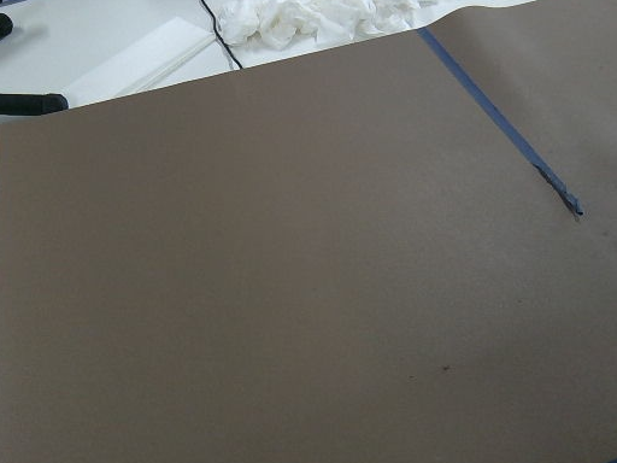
Q1. So is the point at x=563, y=191 further from the camera than 0.2 meters, would you say? (Y/N)
A1. Y

Q2. Which one's further back, the point at x=513, y=425 or the point at x=197, y=246?
A2. point at x=197, y=246

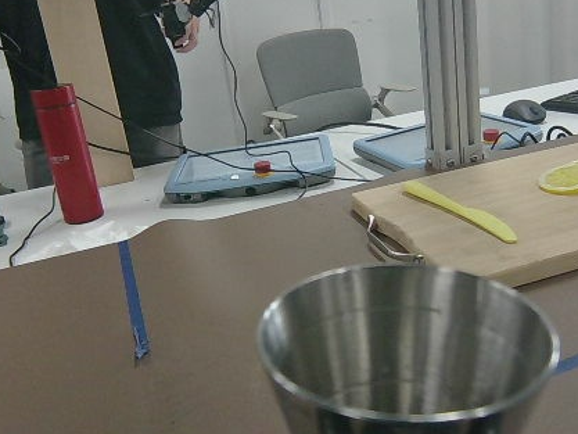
Q3. So is the point at x=420, y=294 further from the camera than 0.1 meters, would you say? (Y/N)
A3. Y

Q4. Which one's further back, the point at x=219, y=314 or the point at x=81, y=72?
A4. point at x=81, y=72

